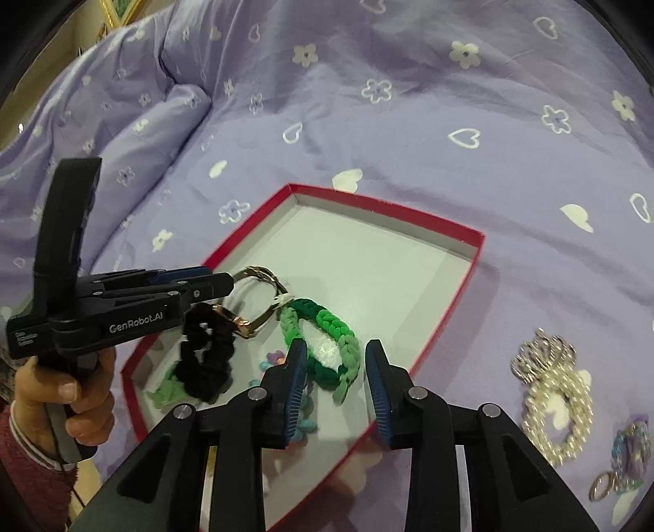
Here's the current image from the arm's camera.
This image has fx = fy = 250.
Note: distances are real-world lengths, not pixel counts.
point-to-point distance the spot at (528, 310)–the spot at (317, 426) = 157 mm
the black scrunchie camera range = 167 mm
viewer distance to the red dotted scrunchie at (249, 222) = not in frame
